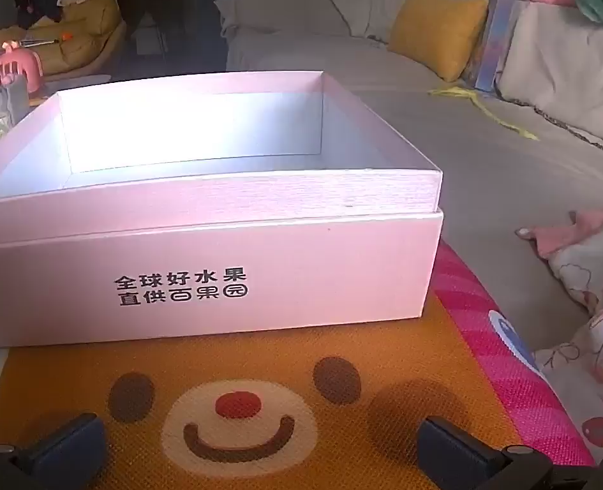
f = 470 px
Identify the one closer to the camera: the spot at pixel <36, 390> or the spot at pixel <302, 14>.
The spot at pixel <36, 390>.

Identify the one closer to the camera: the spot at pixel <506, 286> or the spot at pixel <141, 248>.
The spot at pixel <141, 248>.

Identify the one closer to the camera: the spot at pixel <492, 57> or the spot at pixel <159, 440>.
The spot at pixel <159, 440>.

